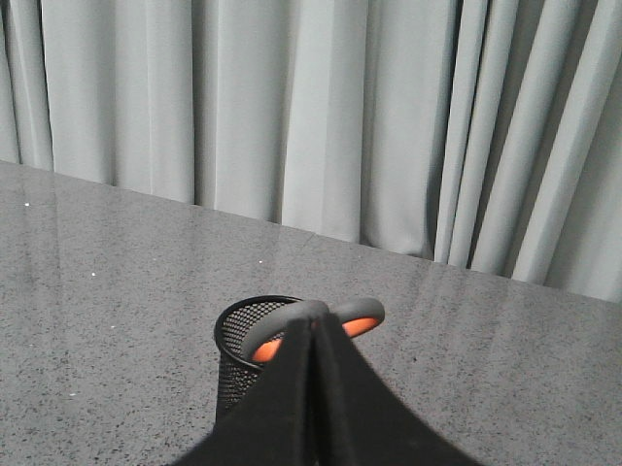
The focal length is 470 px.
How much farther off is the surface at (133, 123) than the surface at (201, 415)? (Unit: centimeters) A rough figure will do. Answer in a sentence.
Answer:
The surface at (133, 123) is 42 centimeters farther back.
Would you say the surface at (569, 240) lies more than 200 centimeters from where the camera is?
Answer:
no
For my depth test, please say which of the surface at (153, 97) and the surface at (323, 428) is the farther object. Answer in a sentence.
Answer:
That's the surface at (153, 97).
